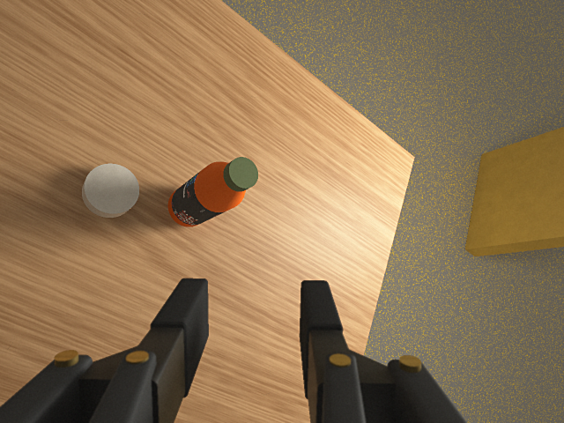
Estimate the distance between the fingertips and the cap at pixel (110, 190).
about 13.8 inches

How far are the tips of the gripper jaws from the bottle at pixel (212, 191)?
about 10.4 inches

vertical distance from gripper axis to the spot at pixel (10, 346) (end-effector frame)?
5.4 inches down

How much approach distance remains between the fingertips and the spot at pixel (50, 75)?
about 13.4 inches

How far to the left or right of where the gripper is pointing is the spot at pixel (10, 346)?
9.7 inches to the left

What side-to-side motion aligns the claw with the spot at pixel (50, 75)?
9.6 inches to the left

How far is the spot at pixel (261, 406) from the end effector fingertips?
about 16.5 inches

how far do the fingers have to go forward to get to the spot at pixel (10, 346)
about 8.9 inches

